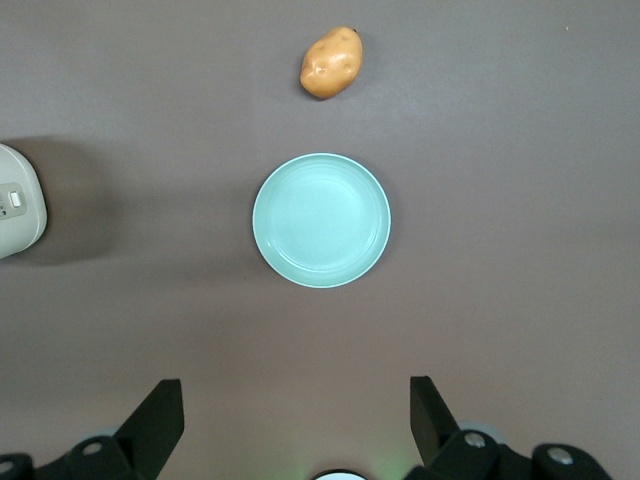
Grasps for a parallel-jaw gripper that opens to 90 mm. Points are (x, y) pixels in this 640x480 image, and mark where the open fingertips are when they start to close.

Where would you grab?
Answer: [[312, 36], [350, 94]]

